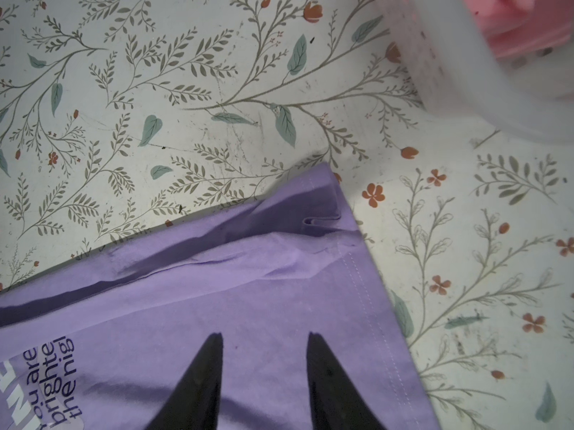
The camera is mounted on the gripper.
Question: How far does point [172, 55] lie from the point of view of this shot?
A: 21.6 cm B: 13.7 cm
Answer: A

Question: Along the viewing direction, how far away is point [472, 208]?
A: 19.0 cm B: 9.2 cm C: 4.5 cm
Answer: A

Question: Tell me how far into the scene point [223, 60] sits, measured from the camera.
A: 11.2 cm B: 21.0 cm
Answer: B

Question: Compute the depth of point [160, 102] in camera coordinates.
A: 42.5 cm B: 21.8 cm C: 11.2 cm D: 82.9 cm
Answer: B

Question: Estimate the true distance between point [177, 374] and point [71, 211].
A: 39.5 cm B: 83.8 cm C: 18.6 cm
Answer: C

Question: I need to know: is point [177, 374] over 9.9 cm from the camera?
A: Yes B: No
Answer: A

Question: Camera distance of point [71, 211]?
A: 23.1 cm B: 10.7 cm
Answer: A

